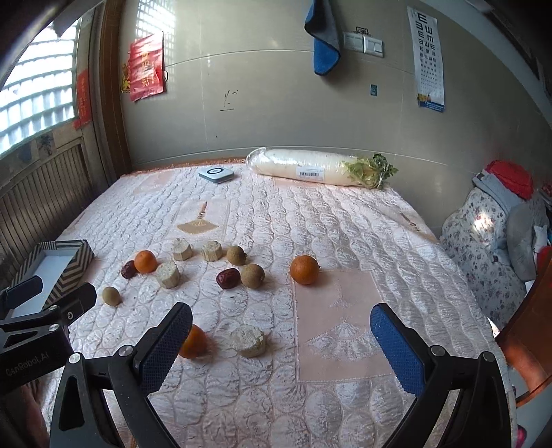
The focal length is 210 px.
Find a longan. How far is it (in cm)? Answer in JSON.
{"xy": [253, 275], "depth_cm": 22.6}
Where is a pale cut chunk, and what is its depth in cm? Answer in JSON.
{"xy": [248, 340], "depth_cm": 17.2}
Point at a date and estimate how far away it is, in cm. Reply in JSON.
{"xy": [228, 278], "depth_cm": 23.2}
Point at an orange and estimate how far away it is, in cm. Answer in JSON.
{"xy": [194, 342], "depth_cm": 16.2}
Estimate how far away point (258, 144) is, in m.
0.752
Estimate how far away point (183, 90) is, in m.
0.584
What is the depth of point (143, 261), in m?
0.241
